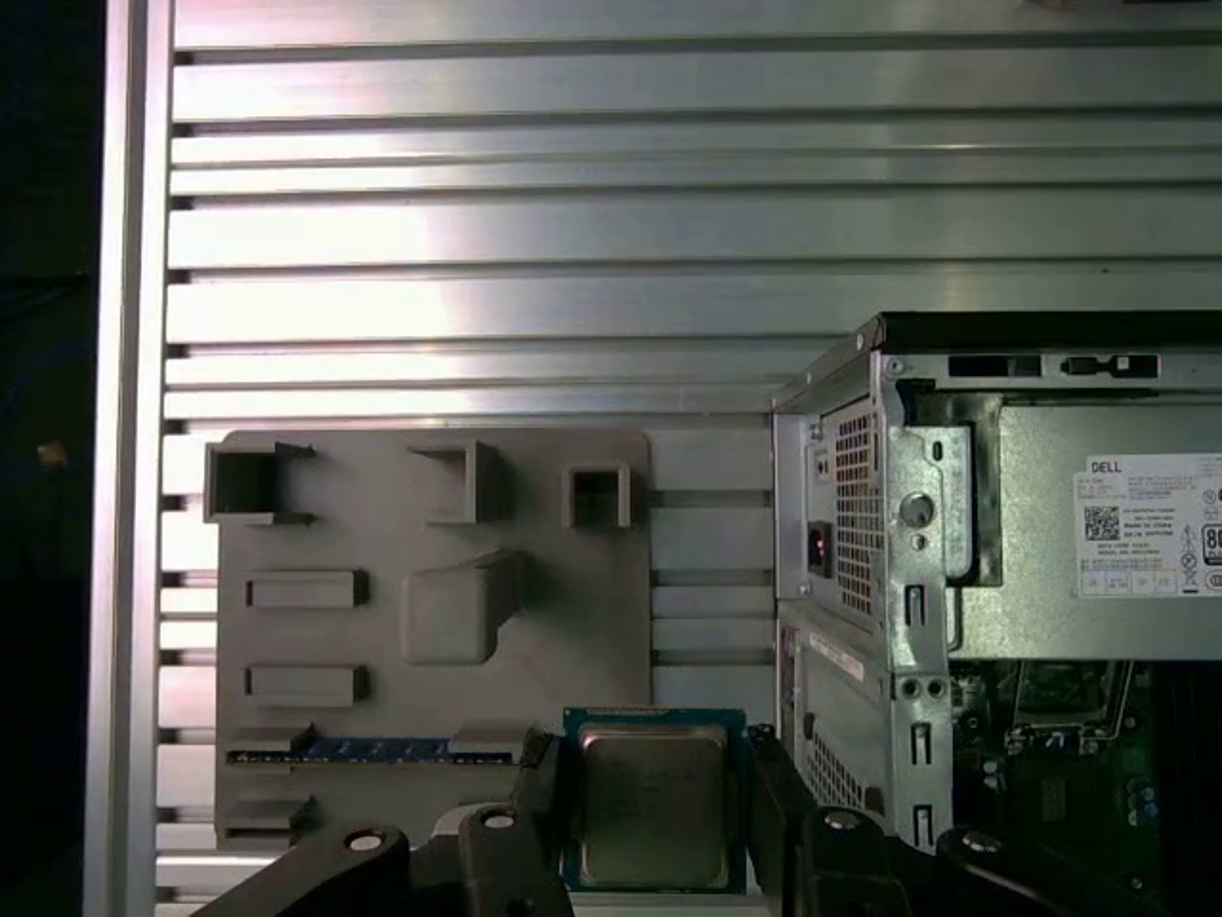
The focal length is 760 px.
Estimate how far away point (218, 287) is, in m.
0.40
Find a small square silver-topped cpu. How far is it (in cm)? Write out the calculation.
Position in the image: (655, 807)
Edges: (583, 806), (728, 806)
Size in the image = 728 - 583 = 145 px
Actual size ≈ 2.9 cm
Distance from the camera = focal length × actual size / size in the image = 760 × 2.9 / 145 = 15.2 cm
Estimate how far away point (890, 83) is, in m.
0.39
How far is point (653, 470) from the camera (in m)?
0.39
